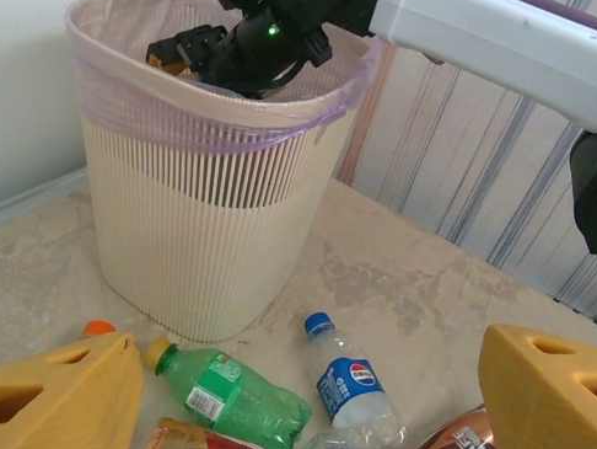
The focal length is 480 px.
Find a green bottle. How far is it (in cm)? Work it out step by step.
Location: (226, 395)
Opposite edges: (147, 349), (296, 437)
Apparent span = √((296 − 147)² + (437 − 349)²) = 173 px
Actual span ≈ 15.8 cm
Distance = focal length × actual span / apparent span = 480 × 15.8 / 173 = 43.8 cm
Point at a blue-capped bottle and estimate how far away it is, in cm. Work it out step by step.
Location: (349, 386)
Opposite edges: (322, 399), (374, 370)
Apparent span = √((374 − 322)² + (399 − 370)²) = 60 px
Actual span ≈ 5.7 cm
Distance = focal length × actual span / apparent span = 480 × 5.7 / 60 = 45.6 cm
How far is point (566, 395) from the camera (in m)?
0.063
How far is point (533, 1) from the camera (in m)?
0.342
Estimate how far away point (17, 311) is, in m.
0.493
